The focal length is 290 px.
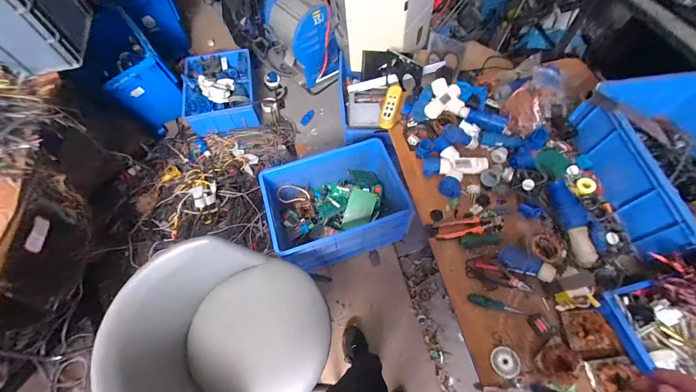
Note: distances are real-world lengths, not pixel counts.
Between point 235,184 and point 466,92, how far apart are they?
1295mm

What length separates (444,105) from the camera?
983 mm

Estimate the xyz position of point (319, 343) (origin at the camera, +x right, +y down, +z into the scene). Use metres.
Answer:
(-0.096, 0.497, 0.990)

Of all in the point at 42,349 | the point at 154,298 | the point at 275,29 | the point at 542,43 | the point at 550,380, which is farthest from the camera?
the point at 275,29

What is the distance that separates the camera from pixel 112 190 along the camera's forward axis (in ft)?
5.539

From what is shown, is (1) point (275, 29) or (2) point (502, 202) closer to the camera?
(2) point (502, 202)

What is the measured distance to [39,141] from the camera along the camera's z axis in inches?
39.88

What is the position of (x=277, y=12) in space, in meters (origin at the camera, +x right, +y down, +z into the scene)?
(-0.424, -1.104, 1.774)

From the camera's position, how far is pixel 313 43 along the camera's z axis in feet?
5.999

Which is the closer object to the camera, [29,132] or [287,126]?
[29,132]

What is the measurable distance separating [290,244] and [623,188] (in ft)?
4.248

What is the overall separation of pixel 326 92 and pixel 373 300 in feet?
4.640

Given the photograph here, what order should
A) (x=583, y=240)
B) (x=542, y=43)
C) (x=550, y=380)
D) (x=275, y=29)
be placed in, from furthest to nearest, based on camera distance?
(x=275, y=29) → (x=542, y=43) → (x=583, y=240) → (x=550, y=380)

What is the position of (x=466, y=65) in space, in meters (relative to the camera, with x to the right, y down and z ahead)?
(0.699, -0.768, 1.738)

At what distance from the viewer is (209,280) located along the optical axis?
0.997 m

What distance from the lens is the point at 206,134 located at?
6.100 feet

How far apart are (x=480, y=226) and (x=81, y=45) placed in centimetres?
170.3

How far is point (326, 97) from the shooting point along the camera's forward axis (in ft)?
6.858

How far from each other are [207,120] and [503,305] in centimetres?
179.3

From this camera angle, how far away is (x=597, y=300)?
715mm

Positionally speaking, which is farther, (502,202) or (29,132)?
(29,132)

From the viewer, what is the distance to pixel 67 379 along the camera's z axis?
1.383m

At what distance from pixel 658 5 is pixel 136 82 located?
2.377 metres
